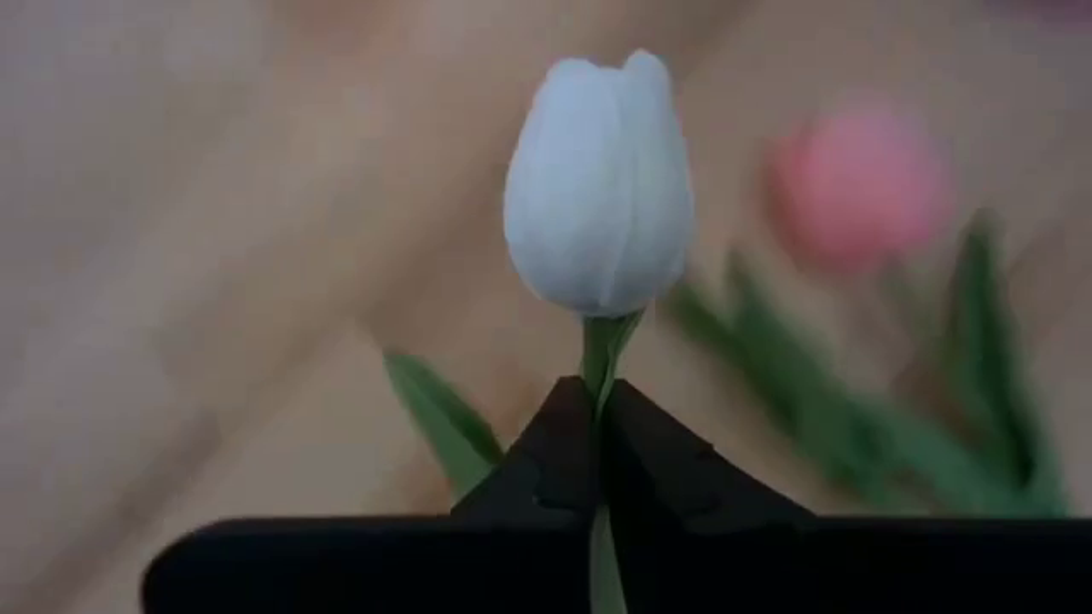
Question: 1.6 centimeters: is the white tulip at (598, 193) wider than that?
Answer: yes

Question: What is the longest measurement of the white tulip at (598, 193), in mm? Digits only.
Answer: 45

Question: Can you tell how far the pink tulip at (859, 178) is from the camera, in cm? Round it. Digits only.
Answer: 17

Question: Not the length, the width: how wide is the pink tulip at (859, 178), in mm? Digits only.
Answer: 54

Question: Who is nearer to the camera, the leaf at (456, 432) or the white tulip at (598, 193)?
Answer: white tulip

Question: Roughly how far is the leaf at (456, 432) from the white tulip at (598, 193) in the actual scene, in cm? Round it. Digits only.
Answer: 10

